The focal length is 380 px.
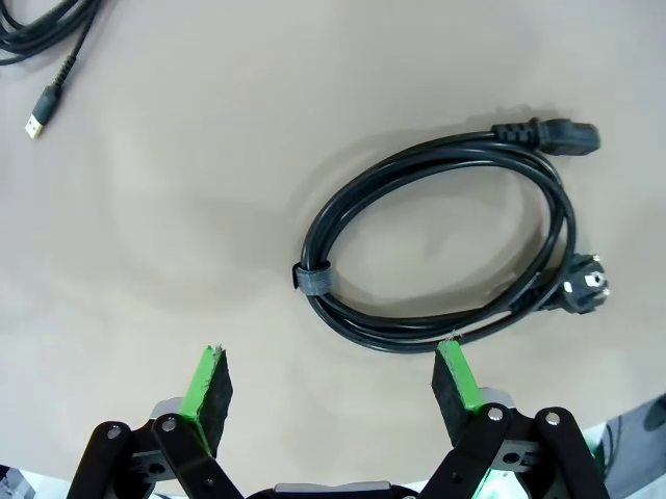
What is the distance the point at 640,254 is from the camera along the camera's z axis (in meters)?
0.21

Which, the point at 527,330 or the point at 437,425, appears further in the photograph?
the point at 437,425

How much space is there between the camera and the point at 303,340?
22.1 cm

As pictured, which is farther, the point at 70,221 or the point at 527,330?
the point at 527,330

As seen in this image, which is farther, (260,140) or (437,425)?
(437,425)

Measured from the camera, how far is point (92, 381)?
0.23 metres

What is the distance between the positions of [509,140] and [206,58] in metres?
0.16

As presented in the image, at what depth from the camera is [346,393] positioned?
23.3cm

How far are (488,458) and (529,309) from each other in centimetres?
14.4

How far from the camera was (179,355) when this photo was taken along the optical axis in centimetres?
22.3

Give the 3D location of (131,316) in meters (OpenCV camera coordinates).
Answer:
(-0.127, 0.038, 0.214)

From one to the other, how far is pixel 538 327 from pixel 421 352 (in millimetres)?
89

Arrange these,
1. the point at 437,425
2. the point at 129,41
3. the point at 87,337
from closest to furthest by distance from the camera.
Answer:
1. the point at 129,41
2. the point at 87,337
3. the point at 437,425

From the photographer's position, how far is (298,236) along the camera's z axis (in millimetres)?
201

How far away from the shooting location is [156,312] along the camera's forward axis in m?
0.21

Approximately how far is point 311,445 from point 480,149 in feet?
0.73

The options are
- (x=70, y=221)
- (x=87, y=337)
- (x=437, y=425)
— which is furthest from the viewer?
(x=437, y=425)

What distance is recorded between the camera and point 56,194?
18.9 cm

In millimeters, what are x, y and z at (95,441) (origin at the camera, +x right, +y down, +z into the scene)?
(-65, 51, 80)

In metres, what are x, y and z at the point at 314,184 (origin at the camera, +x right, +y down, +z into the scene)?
(-0.009, -0.037, 0.193)

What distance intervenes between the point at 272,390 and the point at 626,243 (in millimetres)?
265

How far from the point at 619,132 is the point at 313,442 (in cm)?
29.9

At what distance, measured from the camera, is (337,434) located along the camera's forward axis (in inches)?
9.61
